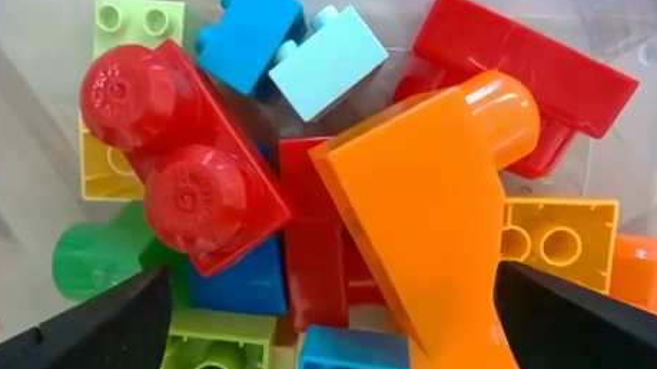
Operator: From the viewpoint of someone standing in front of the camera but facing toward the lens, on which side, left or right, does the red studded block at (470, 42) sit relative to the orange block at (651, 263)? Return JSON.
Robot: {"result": "right"}
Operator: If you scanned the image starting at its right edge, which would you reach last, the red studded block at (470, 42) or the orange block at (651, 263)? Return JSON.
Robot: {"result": "the red studded block"}
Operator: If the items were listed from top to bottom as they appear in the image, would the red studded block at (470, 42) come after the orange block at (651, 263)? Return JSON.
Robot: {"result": "no"}
